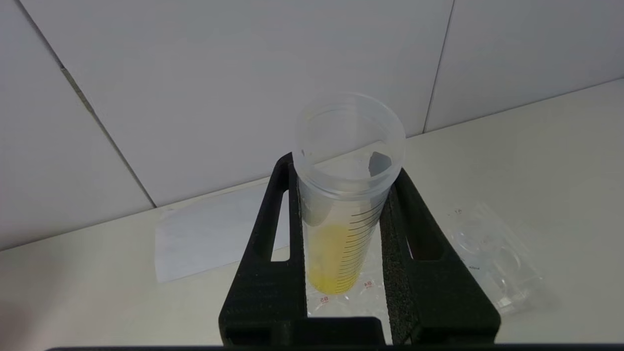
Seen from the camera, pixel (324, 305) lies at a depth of 31.6 centimeters.
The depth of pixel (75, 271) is 36.7 centimeters.
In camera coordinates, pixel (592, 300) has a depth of 31.2 centimeters.
